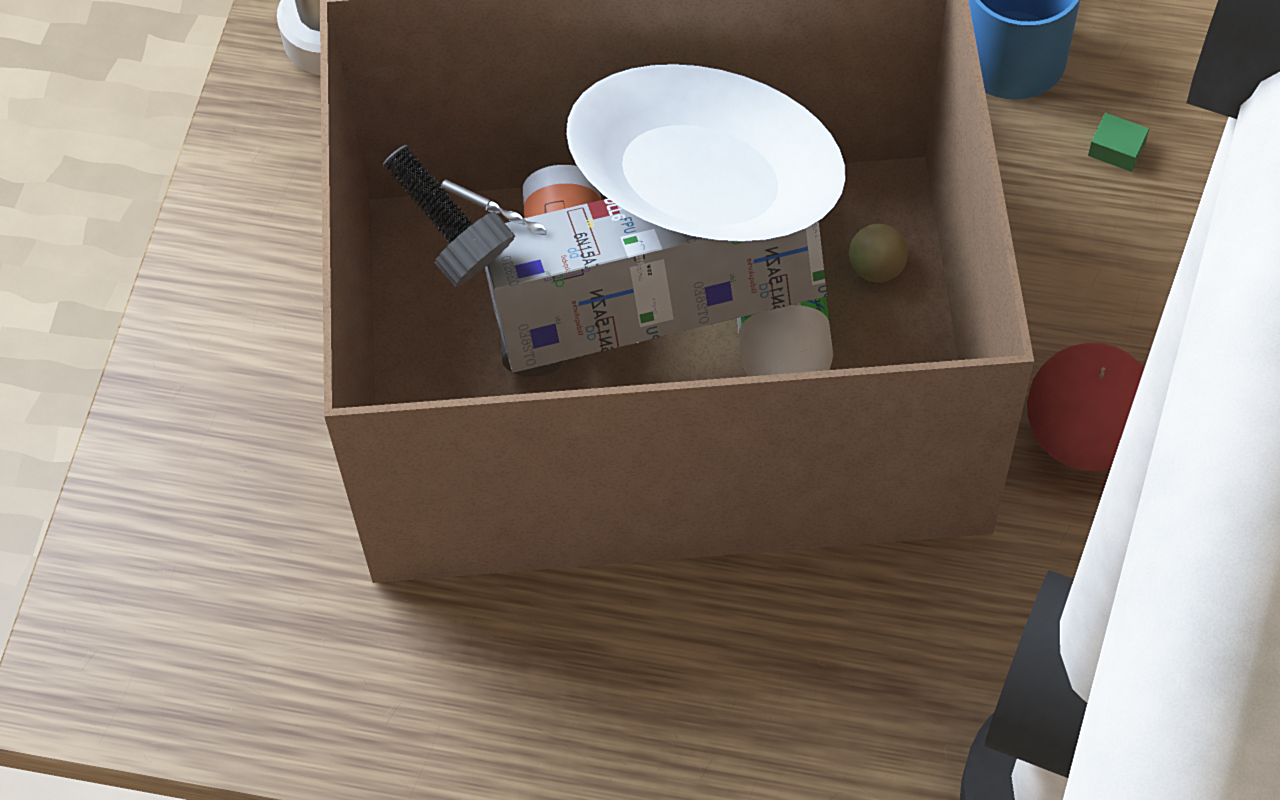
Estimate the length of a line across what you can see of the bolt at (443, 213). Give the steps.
Real size: about 9.0 cm
Endpoints: (393, 153), (487, 264)
Apparent size = sqrt((487 - 393)^2 + (264 - 153)^2) = 145 px
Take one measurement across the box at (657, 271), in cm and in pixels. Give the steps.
Real size: about 7.4 cm
Endpoints: (645, 220), (672, 333)
Apparent size = sqrt((672 - 645)^2 + (333 - 220)^2) = 116 px
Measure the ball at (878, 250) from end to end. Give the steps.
Real size: about 3.9 cm
Endpoints: (878, 224), (878, 282)
Apparent size = 282 - 224 = 58 px
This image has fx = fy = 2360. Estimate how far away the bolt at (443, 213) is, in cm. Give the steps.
Depth = focal length * real size / apparent size = 2360 * 9.0 / 145 = 146.5 cm
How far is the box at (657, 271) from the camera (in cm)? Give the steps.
Depth = focal length * real size / apparent size = 2360 * 7.4 / 116 = 150.6 cm
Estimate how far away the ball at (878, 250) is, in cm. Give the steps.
Depth = focal length * real size / apparent size = 2360 * 3.9 / 58 = 158.7 cm
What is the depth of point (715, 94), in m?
1.505
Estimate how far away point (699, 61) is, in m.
1.549
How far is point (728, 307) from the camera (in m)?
1.476
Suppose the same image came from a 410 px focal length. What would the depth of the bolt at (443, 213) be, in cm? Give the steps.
Depth = focal length * real size / apparent size = 410 * 9.0 / 145 = 25.4 cm
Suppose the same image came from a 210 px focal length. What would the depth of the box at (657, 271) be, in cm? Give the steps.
Depth = focal length * real size / apparent size = 210 * 7.4 / 116 = 13.4 cm
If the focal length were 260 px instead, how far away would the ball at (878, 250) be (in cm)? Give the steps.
Depth = focal length * real size / apparent size = 260 * 3.9 / 58 = 17.5 cm
